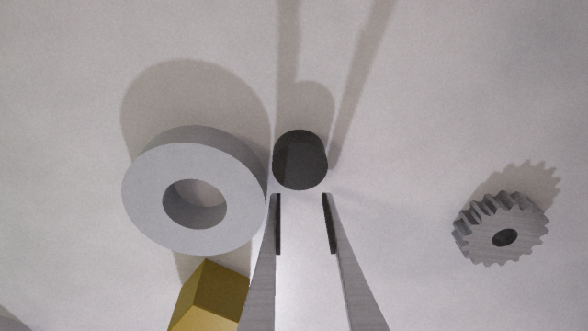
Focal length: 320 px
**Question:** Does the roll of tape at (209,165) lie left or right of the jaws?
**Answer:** left

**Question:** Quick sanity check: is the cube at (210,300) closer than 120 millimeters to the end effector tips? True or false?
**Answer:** True.

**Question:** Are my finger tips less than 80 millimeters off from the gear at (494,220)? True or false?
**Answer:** False.

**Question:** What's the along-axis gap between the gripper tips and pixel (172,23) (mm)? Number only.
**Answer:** 11

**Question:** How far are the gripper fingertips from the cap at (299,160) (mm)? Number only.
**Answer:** 26

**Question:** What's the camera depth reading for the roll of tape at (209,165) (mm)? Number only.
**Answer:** 148

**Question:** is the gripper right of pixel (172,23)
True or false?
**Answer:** True.

